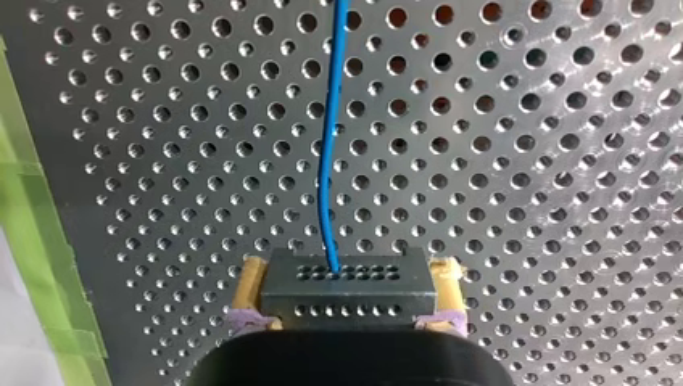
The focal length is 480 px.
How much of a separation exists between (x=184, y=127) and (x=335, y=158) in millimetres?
80

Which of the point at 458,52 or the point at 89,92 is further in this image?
the point at 89,92

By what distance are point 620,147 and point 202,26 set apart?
204 mm

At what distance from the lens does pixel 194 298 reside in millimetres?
308

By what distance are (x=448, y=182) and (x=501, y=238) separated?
0.045 m

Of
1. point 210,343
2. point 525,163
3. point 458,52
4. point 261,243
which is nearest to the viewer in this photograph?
point 458,52

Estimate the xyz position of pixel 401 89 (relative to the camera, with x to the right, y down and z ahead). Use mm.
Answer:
(27, -55, 228)

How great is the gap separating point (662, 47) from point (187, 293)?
0.283 metres

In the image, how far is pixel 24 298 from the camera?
12.88 inches

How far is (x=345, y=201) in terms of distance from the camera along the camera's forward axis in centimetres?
26.4

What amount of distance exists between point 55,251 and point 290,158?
0.552 feet

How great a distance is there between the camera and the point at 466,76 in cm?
22.2

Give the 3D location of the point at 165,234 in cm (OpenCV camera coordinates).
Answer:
(-10.5, 1.6, 28.6)

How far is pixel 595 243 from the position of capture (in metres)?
0.261

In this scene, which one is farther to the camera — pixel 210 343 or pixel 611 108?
pixel 210 343

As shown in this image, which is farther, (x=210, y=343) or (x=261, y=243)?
(x=210, y=343)

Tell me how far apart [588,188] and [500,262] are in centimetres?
6.0

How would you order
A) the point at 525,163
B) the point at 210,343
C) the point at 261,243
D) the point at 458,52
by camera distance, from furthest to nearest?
the point at 210,343, the point at 261,243, the point at 525,163, the point at 458,52

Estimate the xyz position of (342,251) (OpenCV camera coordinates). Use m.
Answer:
(-0.001, 0.026, 0.278)

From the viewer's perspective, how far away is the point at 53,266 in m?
0.309

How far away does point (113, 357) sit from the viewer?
346mm

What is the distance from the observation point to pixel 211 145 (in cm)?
26.0

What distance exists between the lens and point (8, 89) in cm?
25.1
